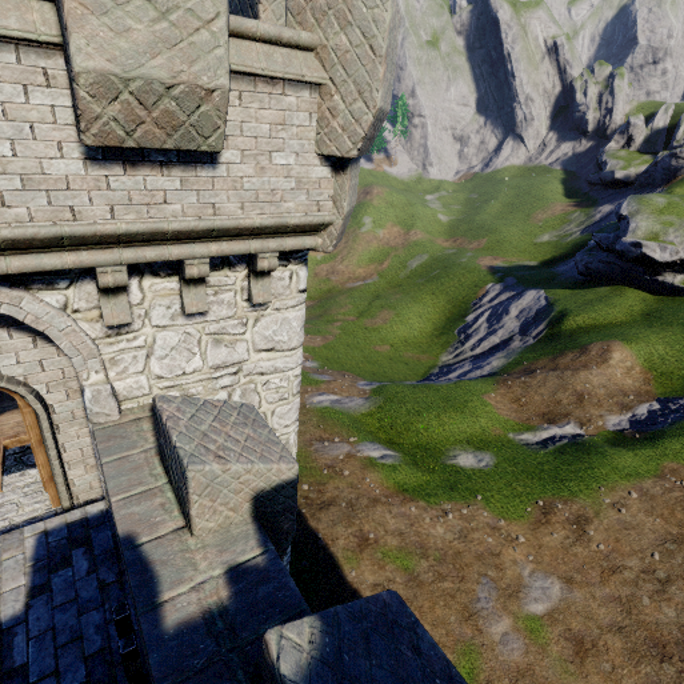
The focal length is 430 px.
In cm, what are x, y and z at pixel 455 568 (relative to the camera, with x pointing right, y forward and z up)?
(460, 1751, -925)

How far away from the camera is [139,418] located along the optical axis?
237 inches

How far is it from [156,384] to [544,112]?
91.5 meters

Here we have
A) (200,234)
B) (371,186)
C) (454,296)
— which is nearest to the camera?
(200,234)

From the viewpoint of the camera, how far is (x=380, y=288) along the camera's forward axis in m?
57.9

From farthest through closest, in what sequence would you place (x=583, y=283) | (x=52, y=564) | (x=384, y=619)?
(x=583, y=283), (x=52, y=564), (x=384, y=619)

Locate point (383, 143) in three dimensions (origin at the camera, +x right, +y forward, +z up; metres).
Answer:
(7.41, 77.73, 36.12)

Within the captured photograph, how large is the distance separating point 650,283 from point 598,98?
53.3 metres

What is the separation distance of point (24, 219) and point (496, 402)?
29.0 meters

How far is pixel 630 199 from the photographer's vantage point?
37707 mm

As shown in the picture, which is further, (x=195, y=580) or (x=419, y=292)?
(x=419, y=292)

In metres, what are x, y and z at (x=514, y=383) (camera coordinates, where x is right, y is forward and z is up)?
(12.40, 31.11, -3.00)

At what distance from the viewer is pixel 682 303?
3349 cm

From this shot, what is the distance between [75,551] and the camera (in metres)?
5.93

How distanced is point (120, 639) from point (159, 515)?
3.69ft

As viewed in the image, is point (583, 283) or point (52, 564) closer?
point (52, 564)

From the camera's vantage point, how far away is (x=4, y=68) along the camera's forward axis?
3.65m

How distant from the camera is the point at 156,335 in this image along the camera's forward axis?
5.95 m

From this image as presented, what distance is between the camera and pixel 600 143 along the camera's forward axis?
7208cm

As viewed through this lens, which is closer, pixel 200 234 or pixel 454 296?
pixel 200 234

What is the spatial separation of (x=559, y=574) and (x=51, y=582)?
1861 cm

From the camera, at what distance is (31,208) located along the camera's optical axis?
13.7 ft

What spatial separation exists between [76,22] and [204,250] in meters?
2.47
